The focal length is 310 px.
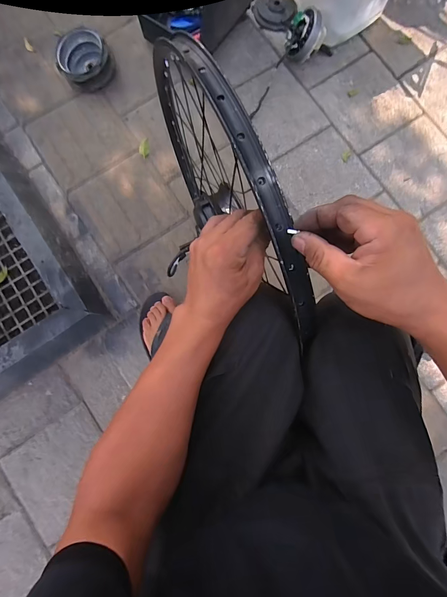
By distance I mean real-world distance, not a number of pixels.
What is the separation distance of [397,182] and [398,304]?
780 mm

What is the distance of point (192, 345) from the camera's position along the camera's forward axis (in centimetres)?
34.0

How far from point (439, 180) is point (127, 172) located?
0.86m

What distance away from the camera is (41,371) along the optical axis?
2.655ft

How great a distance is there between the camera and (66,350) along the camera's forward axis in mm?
813

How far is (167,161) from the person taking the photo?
0.89 metres

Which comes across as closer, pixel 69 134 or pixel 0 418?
pixel 0 418

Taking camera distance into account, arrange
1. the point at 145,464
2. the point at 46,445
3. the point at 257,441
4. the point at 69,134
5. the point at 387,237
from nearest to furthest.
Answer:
the point at 387,237
the point at 145,464
the point at 257,441
the point at 46,445
the point at 69,134

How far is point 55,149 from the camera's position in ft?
2.90

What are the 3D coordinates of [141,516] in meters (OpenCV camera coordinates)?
(-0.075, 0.200, 0.290)

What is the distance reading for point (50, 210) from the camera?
0.85 m

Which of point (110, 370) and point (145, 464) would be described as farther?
point (110, 370)

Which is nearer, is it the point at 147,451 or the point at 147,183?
the point at 147,451

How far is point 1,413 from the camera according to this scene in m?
0.80

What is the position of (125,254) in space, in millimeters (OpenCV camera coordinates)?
(-266, -120, 857)

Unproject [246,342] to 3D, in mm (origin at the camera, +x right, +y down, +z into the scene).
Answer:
(26, 51, 365)

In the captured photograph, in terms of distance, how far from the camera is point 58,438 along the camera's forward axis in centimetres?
79.2

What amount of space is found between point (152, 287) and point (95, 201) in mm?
283

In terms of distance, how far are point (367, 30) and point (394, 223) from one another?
40.31 inches

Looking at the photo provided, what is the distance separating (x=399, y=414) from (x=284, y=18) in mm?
1091

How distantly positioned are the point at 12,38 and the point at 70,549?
1.28m

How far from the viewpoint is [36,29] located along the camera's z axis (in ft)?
3.02

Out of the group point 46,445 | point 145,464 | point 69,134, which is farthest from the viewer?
point 69,134
